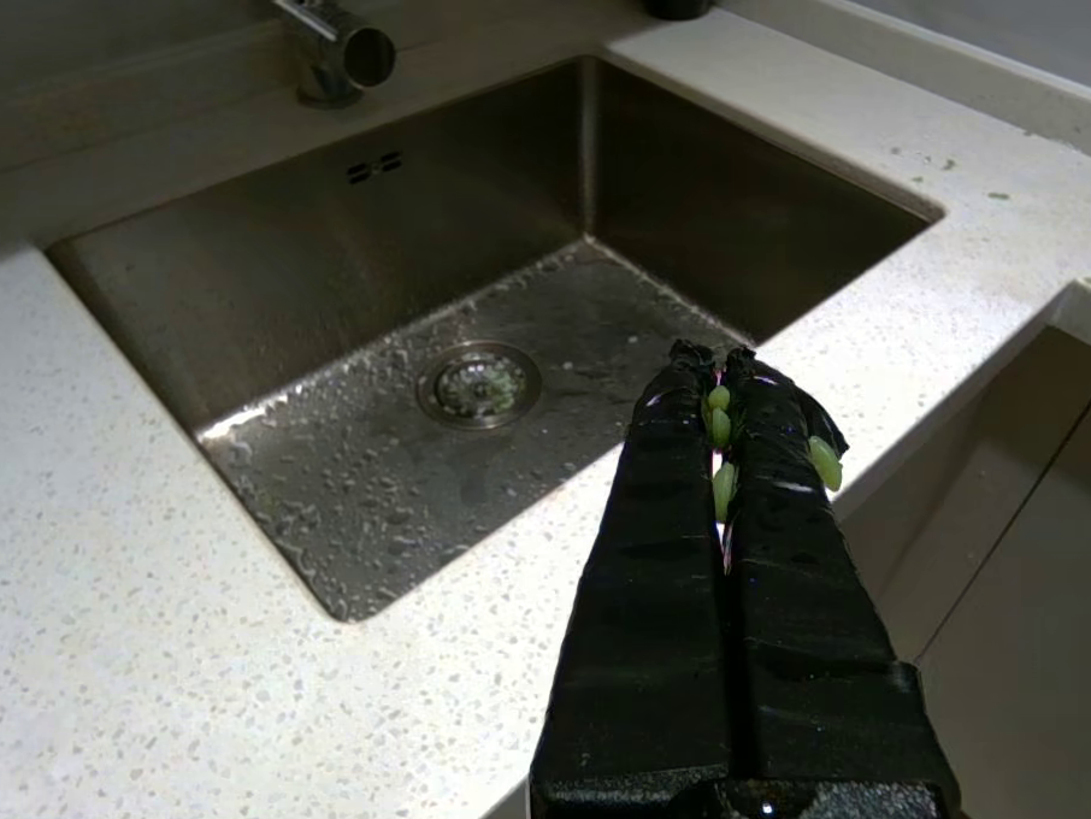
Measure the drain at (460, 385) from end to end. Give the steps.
True size ~ 11.3 cm
Edges: (417, 385), (540, 385)
Size in pixels = 540 - 417 = 123 px
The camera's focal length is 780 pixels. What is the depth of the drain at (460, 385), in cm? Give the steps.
Distance from the camera = focal length * true size / size in pixels = 780 * 11.3 / 123 = 71.7 cm
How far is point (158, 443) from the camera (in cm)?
39.8
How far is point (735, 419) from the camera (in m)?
0.120
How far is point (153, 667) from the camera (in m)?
0.313
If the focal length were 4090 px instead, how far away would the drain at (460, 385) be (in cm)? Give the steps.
Distance from the camera = focal length * true size / size in pixels = 4090 * 11.3 / 123 = 375.7 cm
